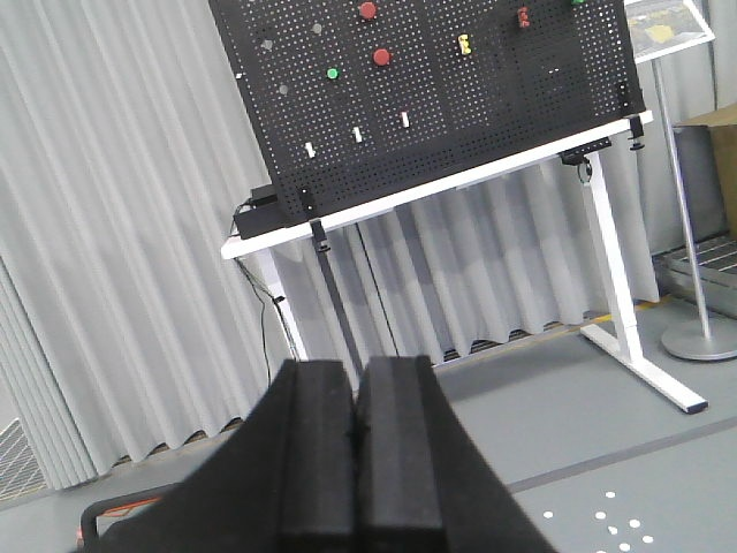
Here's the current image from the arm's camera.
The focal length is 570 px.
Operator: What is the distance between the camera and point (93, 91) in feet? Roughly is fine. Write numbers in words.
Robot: seven feet
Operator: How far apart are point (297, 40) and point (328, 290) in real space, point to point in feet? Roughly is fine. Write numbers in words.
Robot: three feet
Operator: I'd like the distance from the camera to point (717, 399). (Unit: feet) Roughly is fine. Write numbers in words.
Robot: five feet
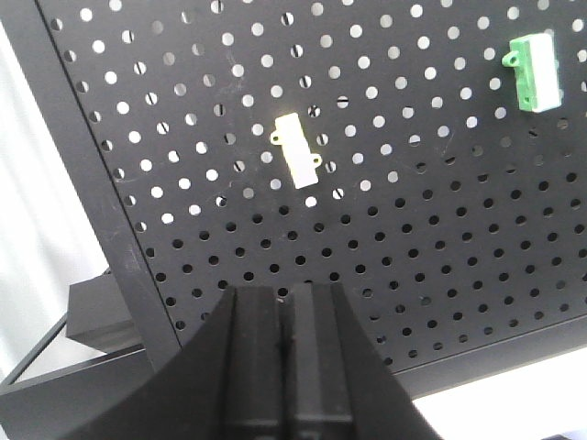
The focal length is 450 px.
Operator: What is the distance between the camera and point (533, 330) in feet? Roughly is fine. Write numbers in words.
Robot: one foot
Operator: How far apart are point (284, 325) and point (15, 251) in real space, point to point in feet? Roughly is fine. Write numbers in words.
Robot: three feet
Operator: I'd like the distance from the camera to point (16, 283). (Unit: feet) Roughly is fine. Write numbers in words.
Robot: three feet
